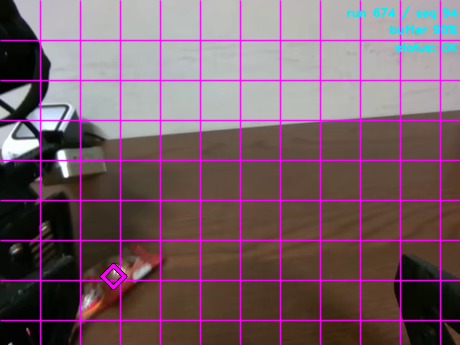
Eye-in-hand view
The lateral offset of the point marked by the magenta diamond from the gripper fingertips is 11.4 cm left.
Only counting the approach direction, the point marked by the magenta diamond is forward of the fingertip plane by 14.9 cm.
